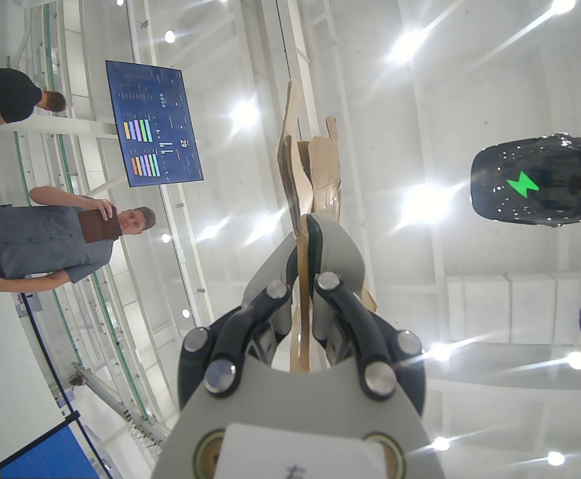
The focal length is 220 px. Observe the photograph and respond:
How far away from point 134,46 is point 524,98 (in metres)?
5.75

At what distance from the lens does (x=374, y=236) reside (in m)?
3.82

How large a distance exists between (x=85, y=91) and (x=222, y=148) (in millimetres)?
2309

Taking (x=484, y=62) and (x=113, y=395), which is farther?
(x=113, y=395)

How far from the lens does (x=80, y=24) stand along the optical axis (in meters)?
2.98

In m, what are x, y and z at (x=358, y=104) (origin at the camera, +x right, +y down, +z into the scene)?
(0.955, -1.859, 3.319)

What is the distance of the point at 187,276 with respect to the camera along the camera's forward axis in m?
4.63

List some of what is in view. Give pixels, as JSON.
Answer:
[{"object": "carton", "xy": [317, 173]}]

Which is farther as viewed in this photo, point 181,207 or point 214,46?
point 181,207

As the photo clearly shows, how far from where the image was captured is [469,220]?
313.4cm

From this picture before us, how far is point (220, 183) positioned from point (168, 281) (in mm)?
2555

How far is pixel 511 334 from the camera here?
2.98 meters

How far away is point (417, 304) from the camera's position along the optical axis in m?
3.86

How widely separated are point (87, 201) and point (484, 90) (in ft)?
12.90

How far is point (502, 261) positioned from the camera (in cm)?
300.1

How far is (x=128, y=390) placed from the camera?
465.8 cm

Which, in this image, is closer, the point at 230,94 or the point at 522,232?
the point at 522,232

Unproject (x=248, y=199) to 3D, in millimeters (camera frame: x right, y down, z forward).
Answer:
(-914, -502, 4201)
